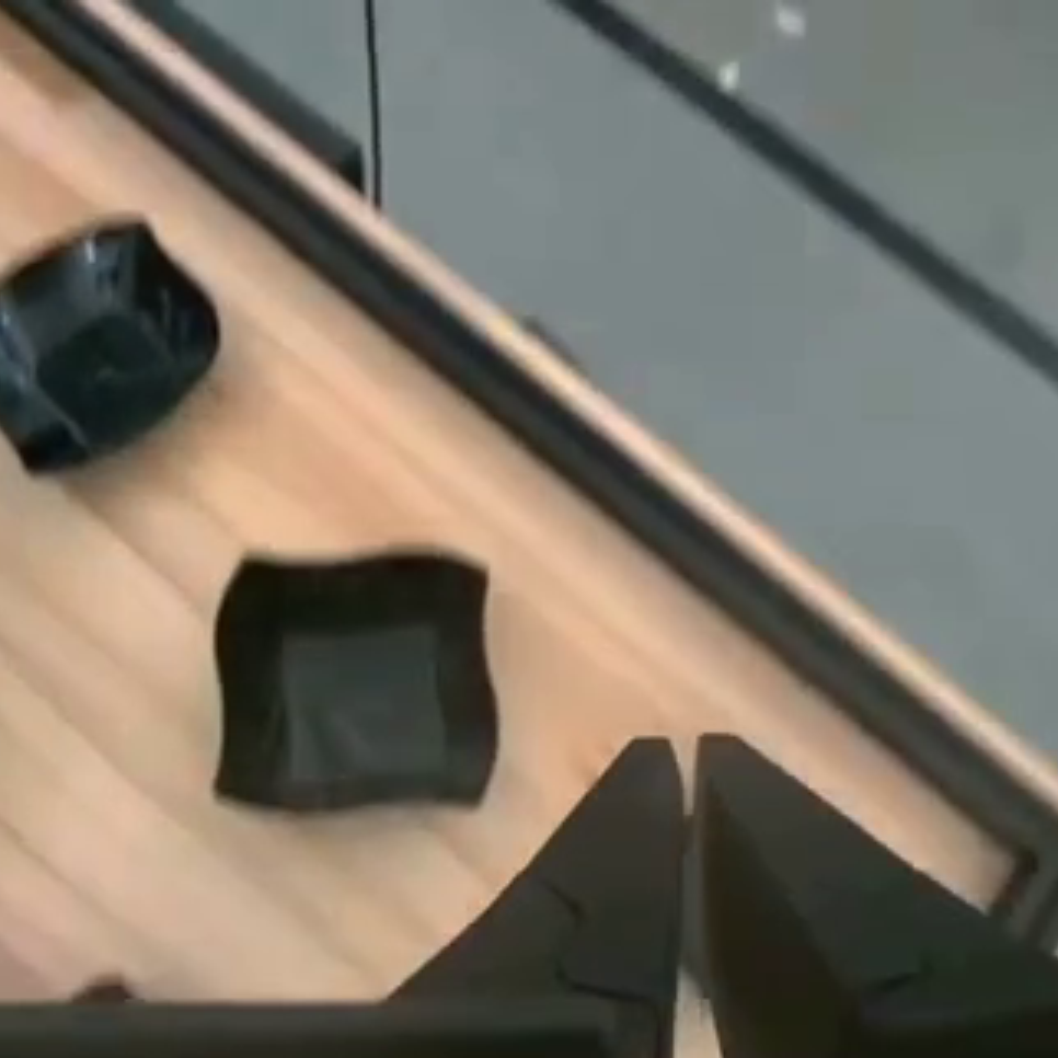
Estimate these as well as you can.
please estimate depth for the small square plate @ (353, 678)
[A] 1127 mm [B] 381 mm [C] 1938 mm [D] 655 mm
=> [B] 381 mm
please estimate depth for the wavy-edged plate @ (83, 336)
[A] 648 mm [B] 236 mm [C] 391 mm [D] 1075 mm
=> [C] 391 mm
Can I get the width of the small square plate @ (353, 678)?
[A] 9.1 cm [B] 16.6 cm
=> [A] 9.1 cm
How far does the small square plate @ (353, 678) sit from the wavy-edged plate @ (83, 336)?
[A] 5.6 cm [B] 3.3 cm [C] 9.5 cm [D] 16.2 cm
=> [D] 16.2 cm
